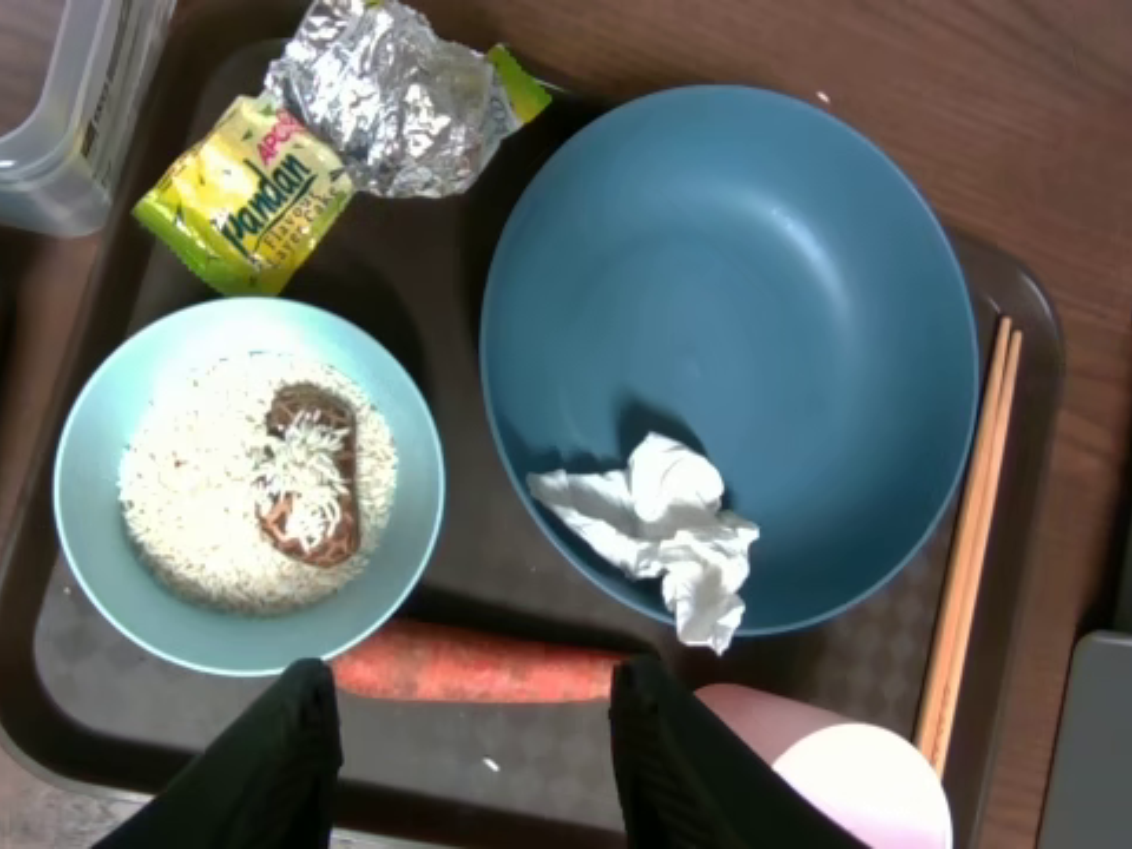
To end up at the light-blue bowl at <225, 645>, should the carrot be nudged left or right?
Left.
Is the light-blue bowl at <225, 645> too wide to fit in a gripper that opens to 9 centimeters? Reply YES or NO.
YES.
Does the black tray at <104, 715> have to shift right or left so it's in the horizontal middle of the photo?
Right.
